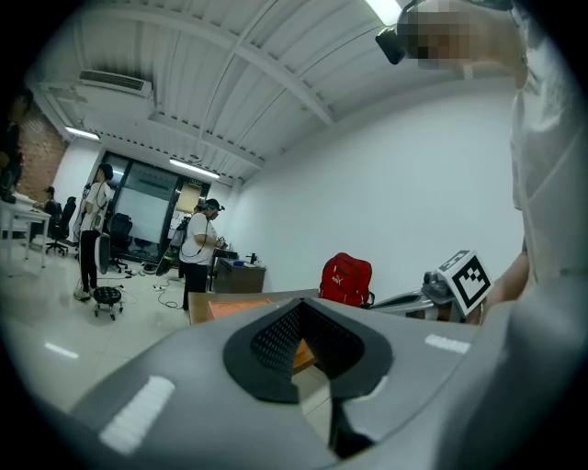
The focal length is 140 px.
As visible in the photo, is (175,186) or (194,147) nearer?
(194,147)

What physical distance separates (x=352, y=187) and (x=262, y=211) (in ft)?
4.89

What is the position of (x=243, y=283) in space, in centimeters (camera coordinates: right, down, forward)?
(-64.6, 60.7, 159.1)

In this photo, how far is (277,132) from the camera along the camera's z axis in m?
1.95

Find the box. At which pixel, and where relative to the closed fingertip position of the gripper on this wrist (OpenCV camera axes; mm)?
[241, 306], offset (-210, 212, 345)

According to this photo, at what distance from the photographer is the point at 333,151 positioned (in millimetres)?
1391

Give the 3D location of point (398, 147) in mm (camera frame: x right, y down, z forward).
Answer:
(845, -723, 887)

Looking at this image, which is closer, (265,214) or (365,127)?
(365,127)

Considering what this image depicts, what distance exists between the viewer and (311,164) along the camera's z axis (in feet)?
5.26

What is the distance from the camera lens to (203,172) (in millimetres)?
2530

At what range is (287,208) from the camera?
5.759ft

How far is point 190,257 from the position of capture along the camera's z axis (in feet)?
4.25

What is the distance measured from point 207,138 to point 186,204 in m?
1.92

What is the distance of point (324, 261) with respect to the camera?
1209 millimetres

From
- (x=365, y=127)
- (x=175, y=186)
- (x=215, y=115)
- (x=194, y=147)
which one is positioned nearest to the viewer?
(x=365, y=127)

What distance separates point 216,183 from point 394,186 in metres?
4.00

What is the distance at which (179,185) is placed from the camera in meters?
2.88

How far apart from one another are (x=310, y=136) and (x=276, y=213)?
4.092 ft
